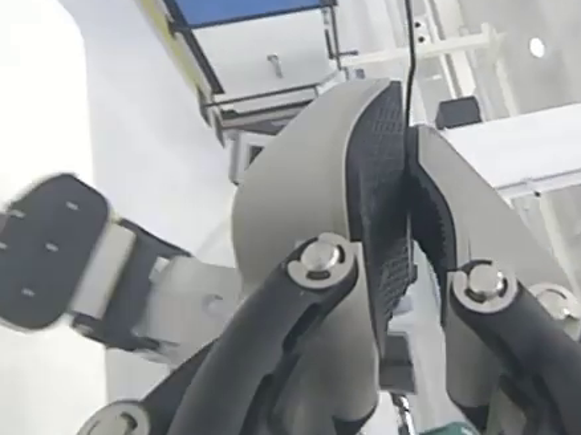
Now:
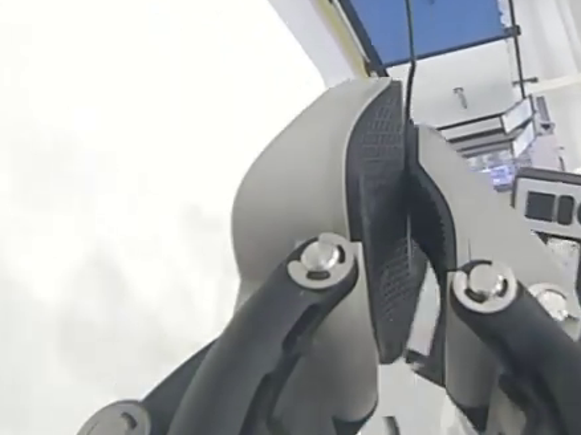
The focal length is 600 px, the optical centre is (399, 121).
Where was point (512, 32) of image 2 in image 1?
[328, 2]
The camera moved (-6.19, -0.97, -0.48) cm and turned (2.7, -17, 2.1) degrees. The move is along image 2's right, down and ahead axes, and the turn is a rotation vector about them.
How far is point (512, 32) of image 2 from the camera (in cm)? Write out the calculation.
In image 1: (328, 2)
Lens distortion: small
Corrected for the turn = (328, 2) rotated by (-2.7, 17, -2.1) degrees = (504, 30)
Parallax in x = 504 - 512 = -8 px, too small to triangulate
Depth: about 371.9 cm
